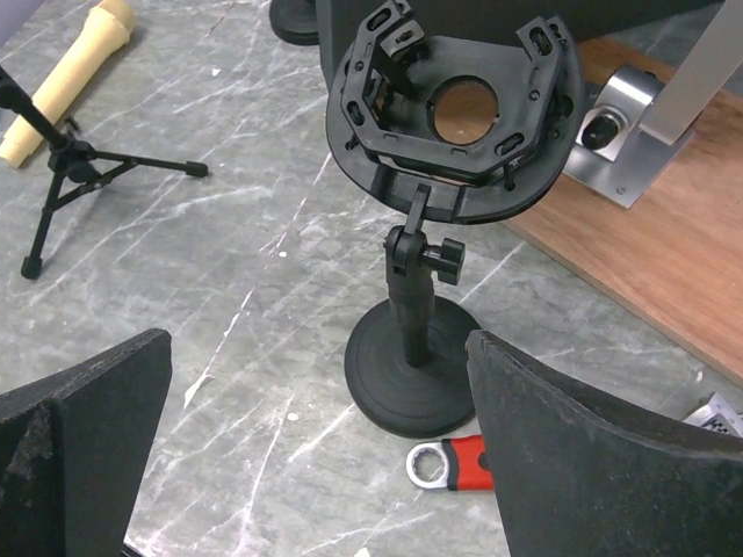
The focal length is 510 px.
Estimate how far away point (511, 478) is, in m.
0.110
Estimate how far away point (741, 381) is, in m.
0.336
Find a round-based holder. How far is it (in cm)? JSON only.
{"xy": [471, 182], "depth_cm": 20.3}
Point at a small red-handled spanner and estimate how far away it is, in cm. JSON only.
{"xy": [464, 476], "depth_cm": 33.5}
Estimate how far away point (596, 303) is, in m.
0.383
